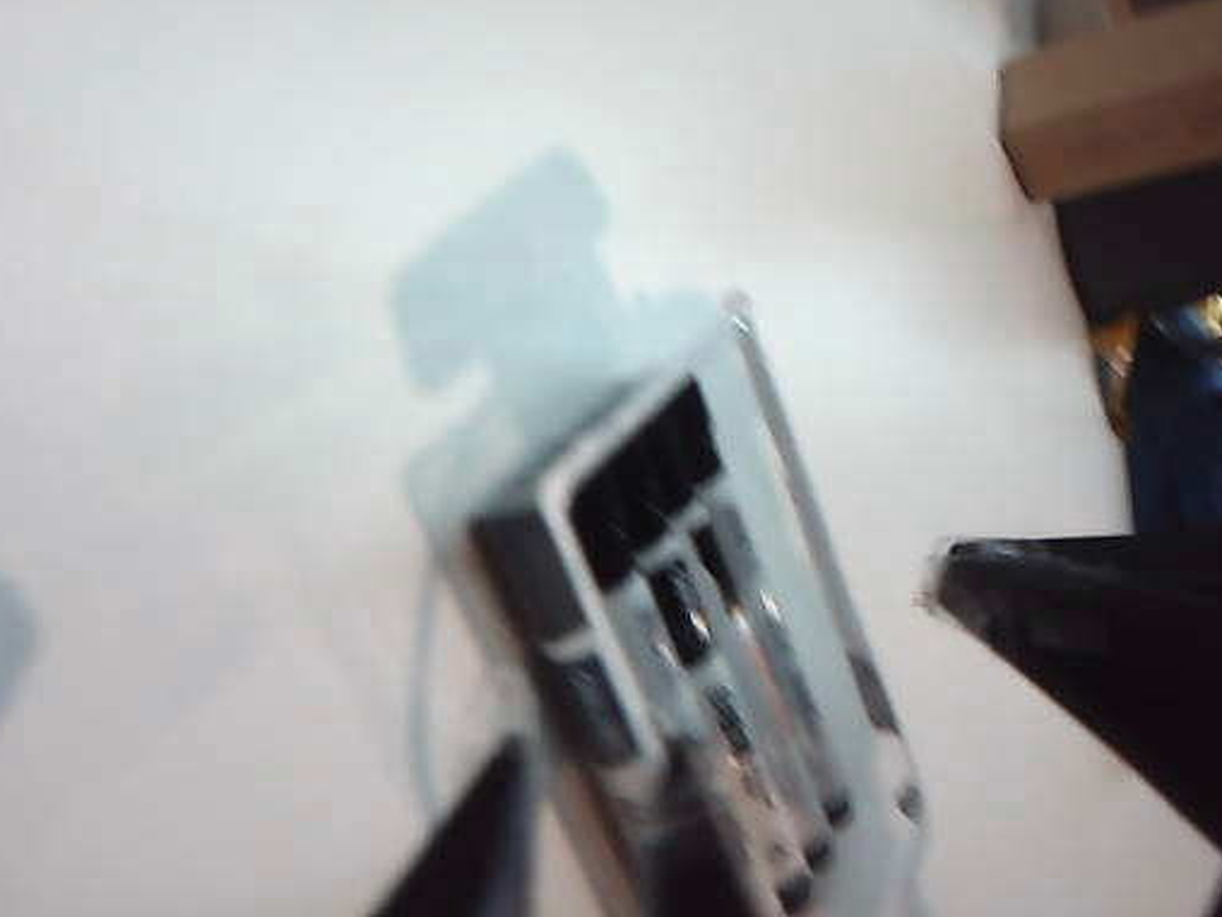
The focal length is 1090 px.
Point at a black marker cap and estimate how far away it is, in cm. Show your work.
Pixel: (515, 542)
Endpoints: (504, 517), (558, 637)
Apparent size = √((558 − 504)² + (637 − 517)²) = 132 px
Physical size ≈ 2.8 cm
Depth = focal length × physical size ÷ apparent size = 1090 × 2.8 ÷ 132 = 23.1 cm
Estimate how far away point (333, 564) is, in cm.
19.7
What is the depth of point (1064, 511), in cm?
60.8
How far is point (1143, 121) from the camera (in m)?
0.606
